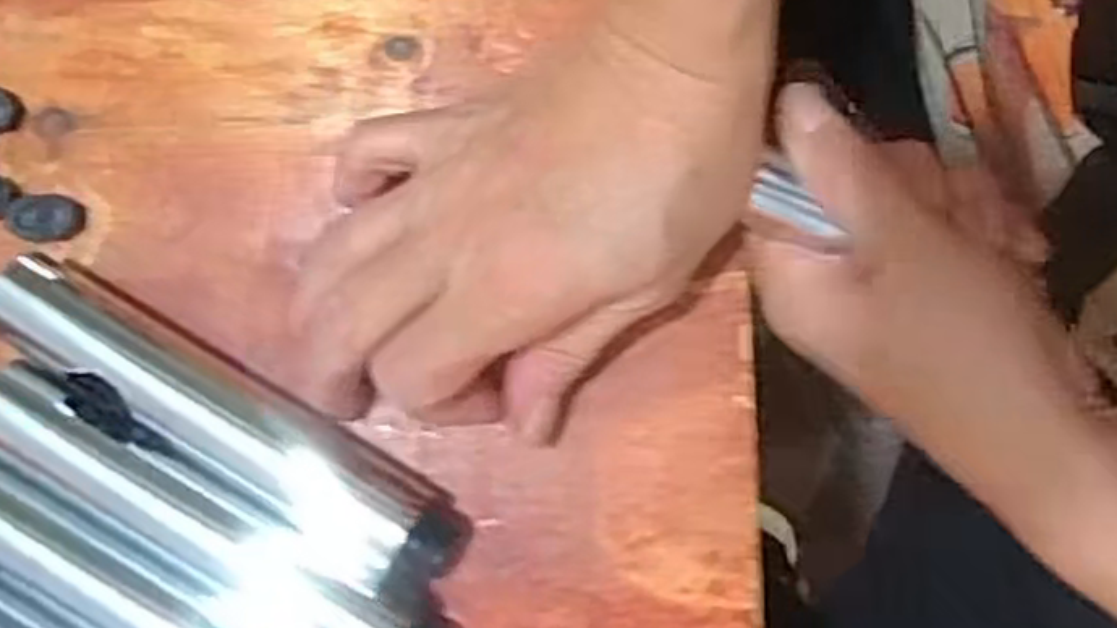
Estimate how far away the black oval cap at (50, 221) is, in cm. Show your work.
Edge pixels: (4, 218), (87, 218)
True size ≈ 2.5 cm
Size in the image = 87 - 4 = 83 px
Focal length ≈ 1130 px
Distance = focal length · true size / size in the image = 1130 · 2.5 / 83 = 34.0 cm
